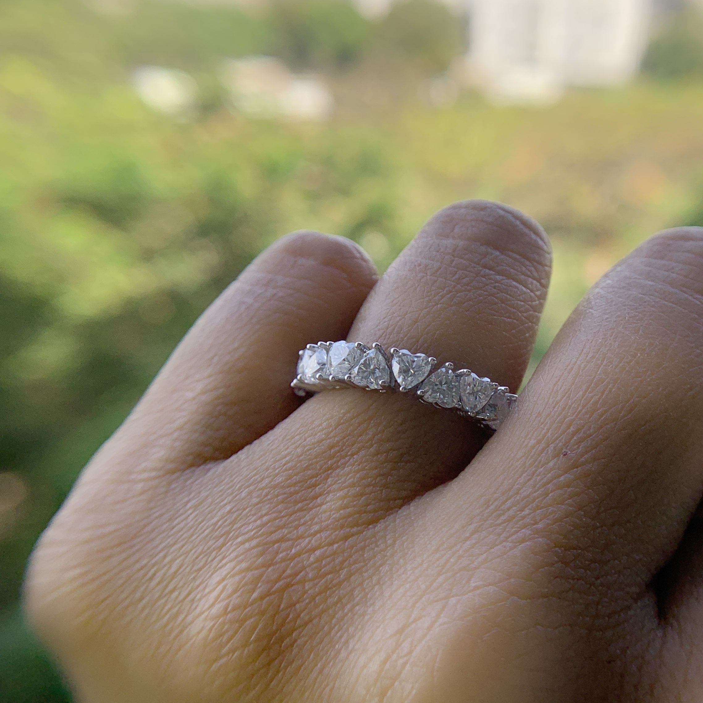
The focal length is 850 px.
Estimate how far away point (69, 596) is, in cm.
7.6
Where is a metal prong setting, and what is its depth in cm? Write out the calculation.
Pixel: (411, 376)
Opposite edges: (299, 357), (516, 402)
Apparent size = √((516 − 299)² + (402 − 357)²) = 222 px
Physical size ≈ 1.9 cm
Depth = focal length × physical size / apparent size = 850 × 1.9 / 222 = 7.3 cm
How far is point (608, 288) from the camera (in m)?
0.076
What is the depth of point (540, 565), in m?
0.066
